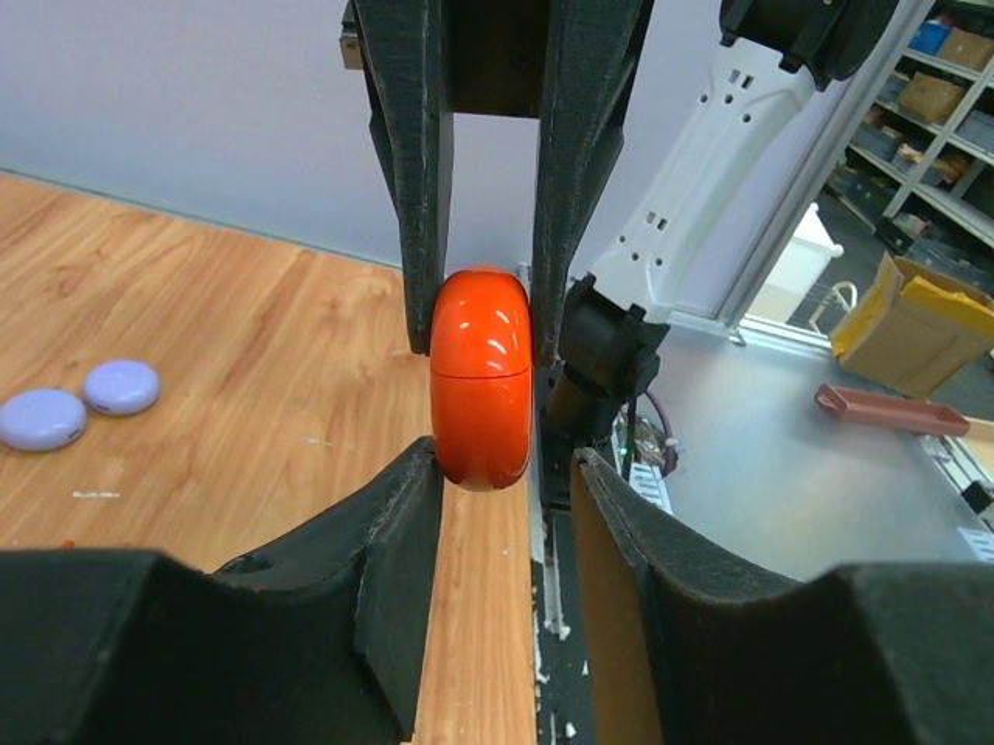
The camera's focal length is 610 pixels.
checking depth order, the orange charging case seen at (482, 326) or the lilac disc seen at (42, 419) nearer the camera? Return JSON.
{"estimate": "orange charging case"}
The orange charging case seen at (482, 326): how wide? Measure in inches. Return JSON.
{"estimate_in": 0.8}
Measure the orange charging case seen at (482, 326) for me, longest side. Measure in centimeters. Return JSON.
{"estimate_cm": 4.4}
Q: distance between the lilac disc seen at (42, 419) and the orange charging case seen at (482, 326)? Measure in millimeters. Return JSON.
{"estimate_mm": 417}
